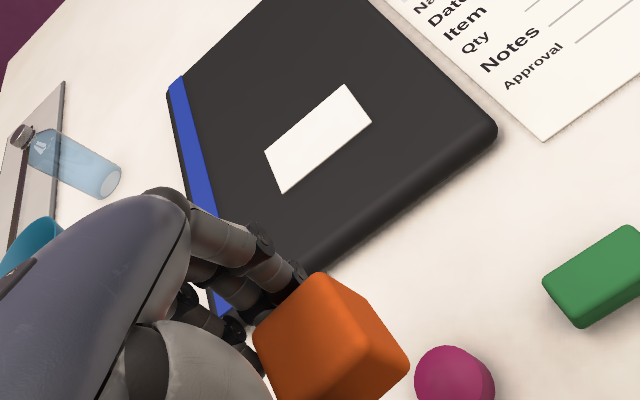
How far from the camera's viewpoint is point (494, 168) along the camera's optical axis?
33.4 cm

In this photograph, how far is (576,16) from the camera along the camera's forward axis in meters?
0.349

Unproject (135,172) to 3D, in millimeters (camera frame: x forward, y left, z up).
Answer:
(638, 252, 38)

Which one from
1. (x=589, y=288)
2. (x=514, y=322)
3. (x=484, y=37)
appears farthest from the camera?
(x=484, y=37)

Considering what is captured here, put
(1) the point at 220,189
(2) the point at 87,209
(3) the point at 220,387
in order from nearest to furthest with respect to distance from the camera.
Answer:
(3) the point at 220,387
(1) the point at 220,189
(2) the point at 87,209

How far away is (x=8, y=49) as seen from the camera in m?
2.074

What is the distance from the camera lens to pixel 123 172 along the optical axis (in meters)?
0.658

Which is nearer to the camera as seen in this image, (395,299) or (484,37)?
(395,299)

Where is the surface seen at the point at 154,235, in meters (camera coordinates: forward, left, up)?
(0.114, 0.040, -0.009)

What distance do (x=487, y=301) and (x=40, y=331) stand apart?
0.268 m

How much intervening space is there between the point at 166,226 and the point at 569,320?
0.239 m

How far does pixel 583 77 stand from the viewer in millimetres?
323

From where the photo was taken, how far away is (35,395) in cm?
7.0

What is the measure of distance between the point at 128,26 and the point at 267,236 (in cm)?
90.9

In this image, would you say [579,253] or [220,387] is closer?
[220,387]

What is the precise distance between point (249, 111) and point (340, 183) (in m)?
0.175

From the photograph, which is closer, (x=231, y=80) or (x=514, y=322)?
(x=514, y=322)

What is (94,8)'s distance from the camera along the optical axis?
3.747 feet

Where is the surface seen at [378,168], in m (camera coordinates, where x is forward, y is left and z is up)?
(0.363, -0.046, 0.025)

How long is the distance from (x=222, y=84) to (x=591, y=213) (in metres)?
0.423

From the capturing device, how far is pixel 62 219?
2.302 feet

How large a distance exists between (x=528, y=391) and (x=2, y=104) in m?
1.403

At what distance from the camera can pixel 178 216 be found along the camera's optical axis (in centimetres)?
12.8
